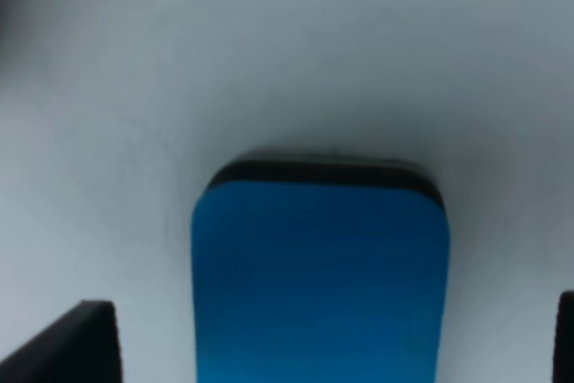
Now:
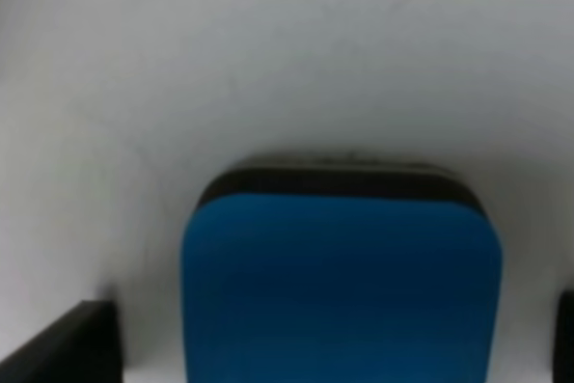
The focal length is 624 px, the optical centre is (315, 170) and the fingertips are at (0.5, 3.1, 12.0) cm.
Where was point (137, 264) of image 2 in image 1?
[160, 237]
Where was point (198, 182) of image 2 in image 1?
[208, 171]
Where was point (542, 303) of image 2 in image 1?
[488, 273]
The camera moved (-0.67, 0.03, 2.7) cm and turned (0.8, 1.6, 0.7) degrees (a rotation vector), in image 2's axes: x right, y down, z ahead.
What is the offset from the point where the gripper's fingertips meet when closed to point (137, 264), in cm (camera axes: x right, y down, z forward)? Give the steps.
Match in image 1: (160, 237)
Lens distortion: small
Corrected for the turn = (160, 237) rotated by (-0.8, -1.6, -0.7) degrees = (142, 248)
Shift in y = 248 - 264 = -16 px
Pixels from centre = 248 - 170 = 78 px
Depth = (focal length * move down - pixels from centre * move ahead) / shift = (624 * 0.03 - 78 * 2.7) / (-16) = (18.72 - 210.6) / (-16) = -191.88 / (-16) = 12.0 cm
Right of the camera = (x - centre x) * depth / focal length = (137 - 315) * 12.0 / 624 = -3.4 cm
Down from the camera = (y - centre y) * depth / focal length = (264 - 170) * 12.0 / 624 = 1.8 cm
From the fingertips = (right, down, depth) - fingertips = (-3.4, 1.8, 12.0) - (0.5, 3.1, 12.0) = (-3.9, -1.3, 0.0) cm
If I closed now, would that point be between the fingertips? maybe
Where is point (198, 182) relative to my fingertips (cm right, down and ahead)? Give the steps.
Match in image 1: (208, 171)
Lens distortion: small
Corrected for the turn = (208, 171) rotated by (-0.8, -1.6, -0.7) degrees = (190, 181)
Shift in x = 190 - 198 = -8 px, too small to triangulate
Depth ~ 11.4 cm
Right of the camera = (x - centre x) * depth / focal length = (198 - 315) * 11.4 / 624 = -2.1 cm
Down from the camera = (y - centre y) * depth / focal length = (182 - 170) * 11.4 / 624 = 0.2 cm
From the fingertips = (right, down, depth) - fingertips = (-2.1, 0.2, 11.4) - (0.5, 3.1, 12.0) = (-2.6, -2.9, -0.6) cm
If I closed now, would that point be between the fingertips? no
